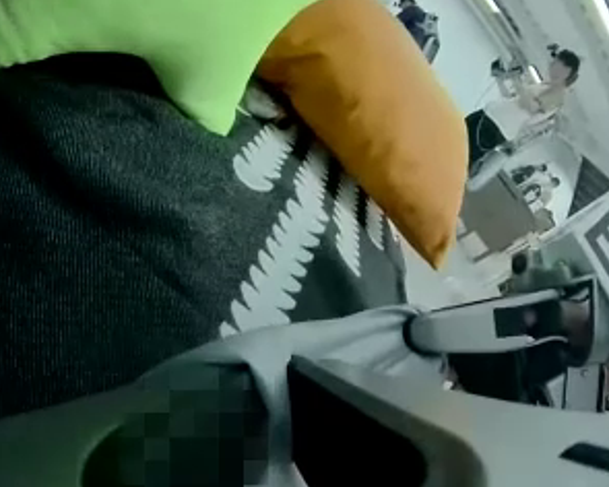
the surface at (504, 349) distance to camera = 18.1 cm
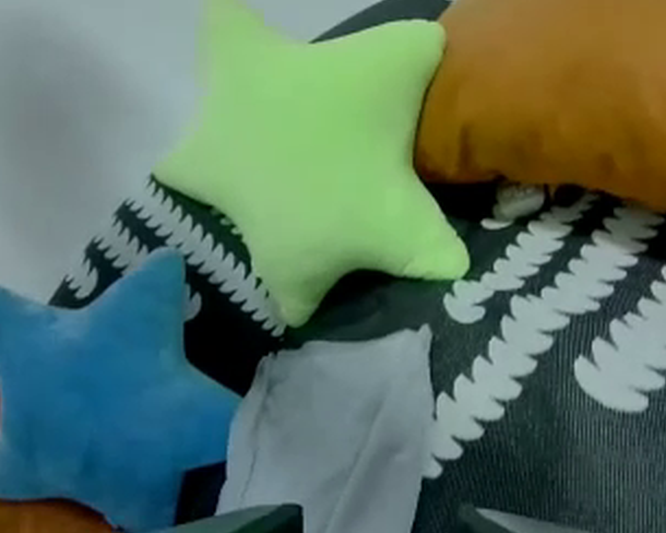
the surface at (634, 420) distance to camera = 11.4 cm
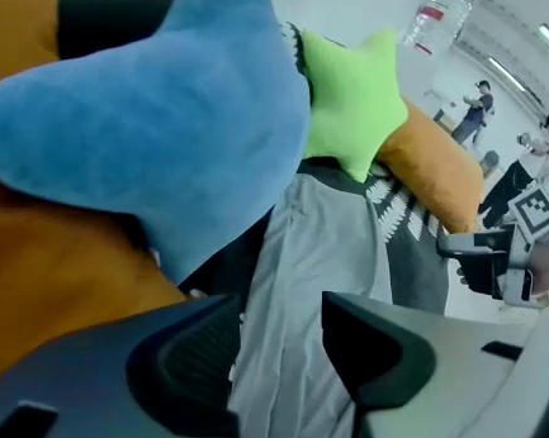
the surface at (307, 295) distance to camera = 27.0 cm
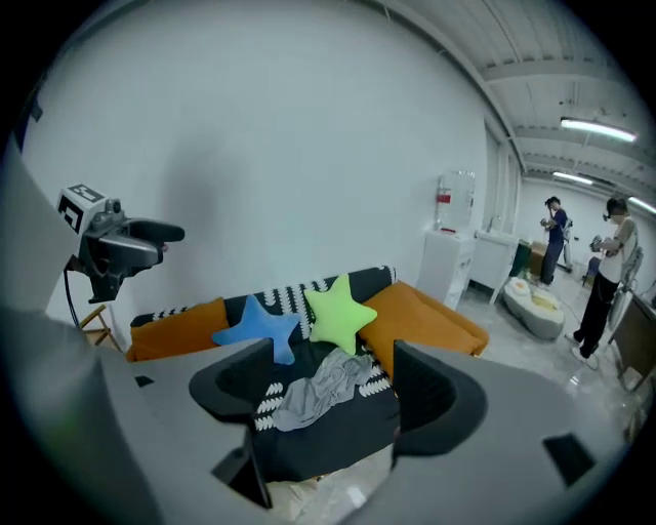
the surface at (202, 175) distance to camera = 45.1 cm
